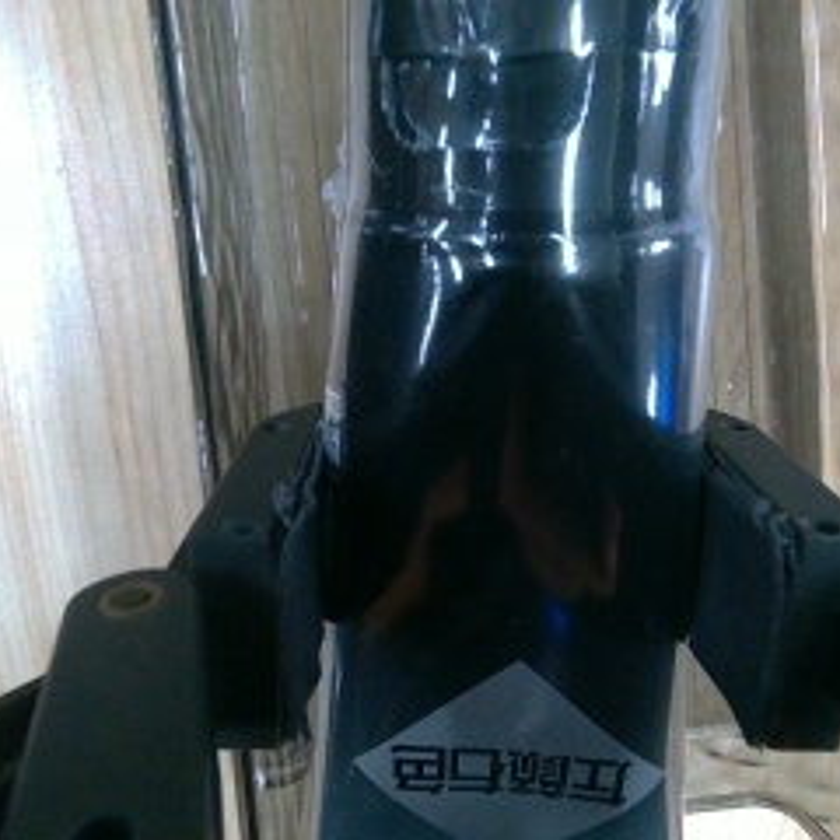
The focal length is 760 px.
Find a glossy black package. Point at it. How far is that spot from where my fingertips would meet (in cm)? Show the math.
Where the fingertips would meet: pixel (492, 463), depth ≈ 11.2 cm
Glossy black package: pixel (512, 495), depth ≈ 7.9 cm
Ahead = object depth - fingertip depth = 7.9 - 11.2 = -3.3 cm
Right of the fingertips ≈ -0.1 cm
Down from the fingertips ≈ 0.1 cm
Total distance = sqrt(ahead^2 + right^2 + down^2) = sqrt((-3.3)^2 + (-0.1)^2 + 0.1^2) = 3.3 cm
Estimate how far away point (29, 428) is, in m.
0.200
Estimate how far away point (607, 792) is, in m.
0.083
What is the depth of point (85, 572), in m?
0.204
